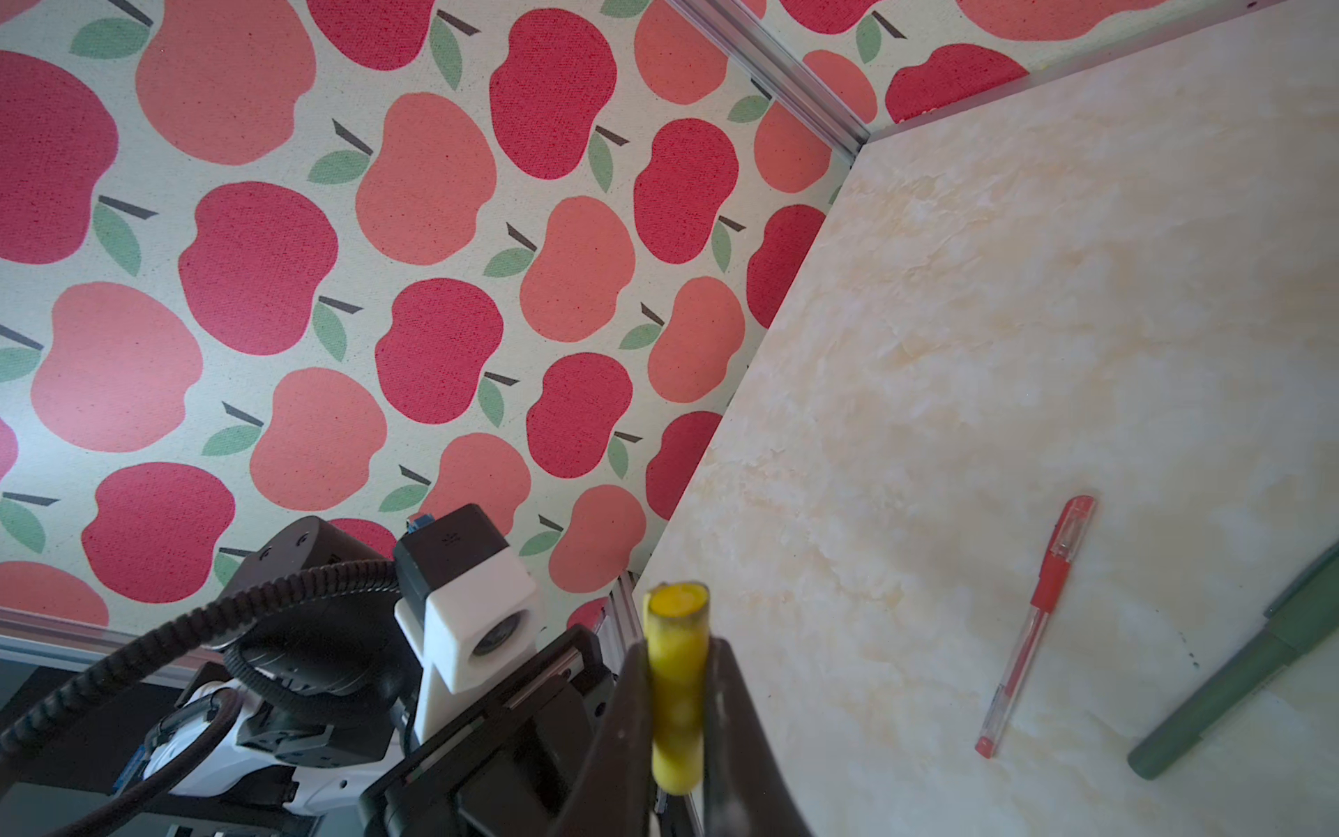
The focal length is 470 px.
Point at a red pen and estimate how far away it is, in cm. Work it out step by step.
Position in the image: (1071, 524)
Opposite edges: (979, 752), (1084, 495)
Size in pixels = sqrt((1084 - 979)**2 + (752 - 495)**2) = 278 px
True size ~ 15.3 cm
Distance from the camera = focal length * true size / size in pixels = 470 * 15.3 / 278 = 25.9 cm
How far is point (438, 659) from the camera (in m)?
0.131
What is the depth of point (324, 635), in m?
0.176
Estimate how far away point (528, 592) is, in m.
0.133
